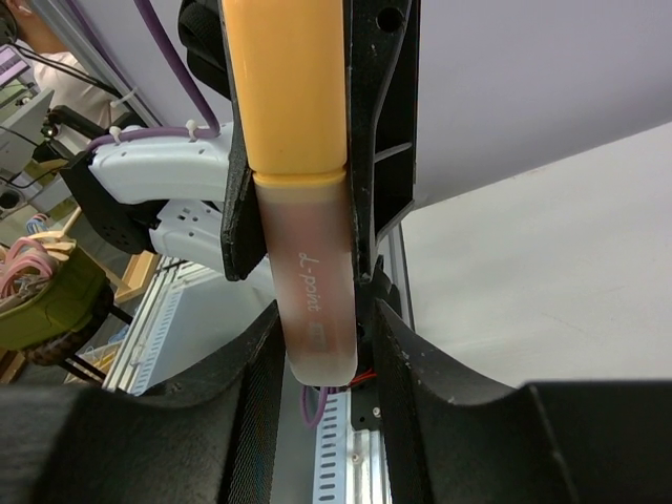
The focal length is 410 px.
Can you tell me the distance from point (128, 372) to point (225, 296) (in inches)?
8.73

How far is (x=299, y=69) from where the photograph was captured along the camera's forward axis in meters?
0.081

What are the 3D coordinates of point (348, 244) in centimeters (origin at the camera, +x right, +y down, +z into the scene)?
(0.3, -0.2, 10.4)

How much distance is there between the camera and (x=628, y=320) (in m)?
0.413

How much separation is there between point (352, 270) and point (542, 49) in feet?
1.962

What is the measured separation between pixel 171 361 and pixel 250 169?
699mm

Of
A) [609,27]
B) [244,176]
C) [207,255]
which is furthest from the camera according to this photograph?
[609,27]

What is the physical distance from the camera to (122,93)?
604 mm

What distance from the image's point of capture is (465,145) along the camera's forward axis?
26.04 inches

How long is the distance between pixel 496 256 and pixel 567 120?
0.868 feet

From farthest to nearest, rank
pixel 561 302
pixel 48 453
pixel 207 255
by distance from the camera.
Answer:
pixel 561 302 → pixel 207 255 → pixel 48 453

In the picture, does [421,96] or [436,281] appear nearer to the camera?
[436,281]

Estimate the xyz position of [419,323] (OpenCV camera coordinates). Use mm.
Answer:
(110, 92, 531)

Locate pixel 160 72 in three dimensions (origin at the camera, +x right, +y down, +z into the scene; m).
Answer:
(-0.258, -0.266, 0.603)

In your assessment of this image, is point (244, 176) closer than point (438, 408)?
No

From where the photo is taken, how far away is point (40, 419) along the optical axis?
3.3cm

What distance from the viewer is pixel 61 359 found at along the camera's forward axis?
1245 mm

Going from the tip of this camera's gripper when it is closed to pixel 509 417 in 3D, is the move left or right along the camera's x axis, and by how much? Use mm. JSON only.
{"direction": "right", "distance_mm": 20}

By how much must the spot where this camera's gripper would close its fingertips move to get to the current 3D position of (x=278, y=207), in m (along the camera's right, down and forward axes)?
(-0.011, -0.032, -0.051)

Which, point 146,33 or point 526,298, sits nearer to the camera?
point 526,298

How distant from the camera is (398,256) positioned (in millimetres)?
628

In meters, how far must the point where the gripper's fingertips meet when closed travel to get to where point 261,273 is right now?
0.275

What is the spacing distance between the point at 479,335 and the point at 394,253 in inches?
7.85

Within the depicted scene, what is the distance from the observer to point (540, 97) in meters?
0.600

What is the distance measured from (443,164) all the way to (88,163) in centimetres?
52.1

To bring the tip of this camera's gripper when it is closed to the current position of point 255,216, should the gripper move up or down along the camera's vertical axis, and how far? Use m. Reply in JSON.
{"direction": "up", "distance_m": 0.030}

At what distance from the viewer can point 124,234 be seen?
424 mm
